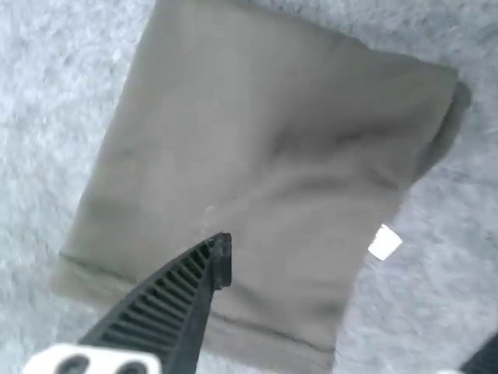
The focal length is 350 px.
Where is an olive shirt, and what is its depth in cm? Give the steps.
Position in the image: (257, 148)
Opposite edges: (110, 126), (377, 227)
Size in the image = √((377 - 110)² + (227 - 126)²) = 285 px
Real size ≈ 15.9 cm
Depth = focal length × real size / size in the image = 350 × 15.9 / 285 = 19.5 cm
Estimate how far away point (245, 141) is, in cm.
18.6
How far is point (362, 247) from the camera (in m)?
0.18
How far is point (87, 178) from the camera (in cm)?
21.3
